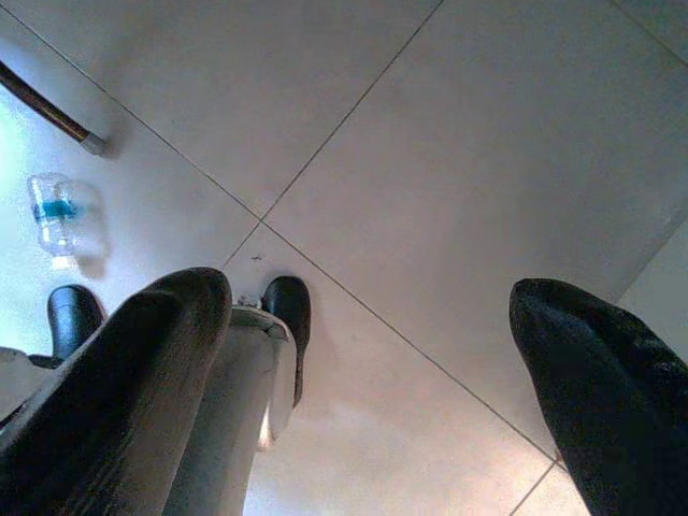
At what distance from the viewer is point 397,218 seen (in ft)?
2.03

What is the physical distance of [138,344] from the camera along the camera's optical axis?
2.58 inches

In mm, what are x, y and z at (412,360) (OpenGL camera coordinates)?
(98, -155, -628)

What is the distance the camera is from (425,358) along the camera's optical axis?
24.68 inches

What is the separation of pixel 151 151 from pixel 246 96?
0.16 metres

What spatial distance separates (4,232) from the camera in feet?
2.02

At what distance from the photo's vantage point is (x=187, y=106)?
0.61 metres

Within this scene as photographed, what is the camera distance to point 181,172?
0.62 metres

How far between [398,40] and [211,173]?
323 mm

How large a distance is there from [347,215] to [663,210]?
451 millimetres

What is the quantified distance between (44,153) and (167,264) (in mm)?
232

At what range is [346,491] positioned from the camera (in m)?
0.64

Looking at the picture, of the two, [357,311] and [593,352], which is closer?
[593,352]

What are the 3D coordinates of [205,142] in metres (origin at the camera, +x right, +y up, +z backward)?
(-0.195, 0.156, -0.614)

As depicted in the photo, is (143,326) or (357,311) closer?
(143,326)

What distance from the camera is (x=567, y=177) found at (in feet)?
2.02

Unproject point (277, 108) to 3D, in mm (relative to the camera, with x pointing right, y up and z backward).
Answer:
(-93, 204, -612)

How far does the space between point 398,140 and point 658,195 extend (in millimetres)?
380

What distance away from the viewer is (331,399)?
0.63 meters

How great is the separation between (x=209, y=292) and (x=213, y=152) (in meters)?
0.57
